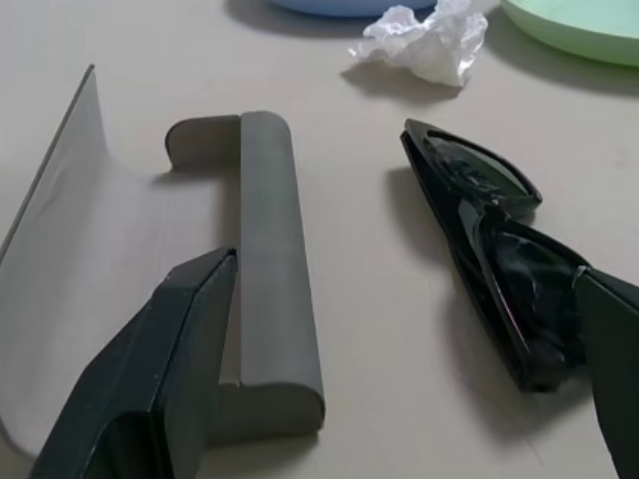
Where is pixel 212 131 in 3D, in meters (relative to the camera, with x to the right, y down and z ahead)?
(-0.049, -0.050, 0.281)

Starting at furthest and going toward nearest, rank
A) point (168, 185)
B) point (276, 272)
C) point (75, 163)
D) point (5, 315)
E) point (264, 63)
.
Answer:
point (264, 63)
point (168, 185)
point (75, 163)
point (276, 272)
point (5, 315)

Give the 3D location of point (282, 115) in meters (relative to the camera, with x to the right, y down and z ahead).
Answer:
(-0.020, -0.069, 0.337)

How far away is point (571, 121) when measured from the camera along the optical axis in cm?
31.5

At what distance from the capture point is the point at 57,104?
14.14 inches

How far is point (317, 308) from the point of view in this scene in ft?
0.73

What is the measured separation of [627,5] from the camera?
439 millimetres

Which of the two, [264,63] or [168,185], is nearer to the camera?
[168,185]

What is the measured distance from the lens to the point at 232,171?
11.41 inches

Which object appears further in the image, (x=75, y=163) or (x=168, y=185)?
(x=168, y=185)

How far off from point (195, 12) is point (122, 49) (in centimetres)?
7.7

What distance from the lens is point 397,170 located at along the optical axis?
289 mm

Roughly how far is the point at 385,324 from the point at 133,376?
13.9cm

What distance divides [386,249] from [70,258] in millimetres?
120

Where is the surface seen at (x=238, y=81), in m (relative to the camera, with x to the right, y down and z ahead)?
(-0.049, -0.097, 0.372)

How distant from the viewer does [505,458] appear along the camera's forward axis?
6.80 inches

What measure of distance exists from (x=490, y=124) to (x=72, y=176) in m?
0.21

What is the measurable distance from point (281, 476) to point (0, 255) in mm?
99

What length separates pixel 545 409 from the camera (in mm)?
184

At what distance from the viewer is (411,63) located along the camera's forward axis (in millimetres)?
351

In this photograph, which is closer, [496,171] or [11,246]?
[11,246]

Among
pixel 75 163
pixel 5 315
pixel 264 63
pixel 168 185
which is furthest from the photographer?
pixel 264 63

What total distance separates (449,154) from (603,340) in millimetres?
163
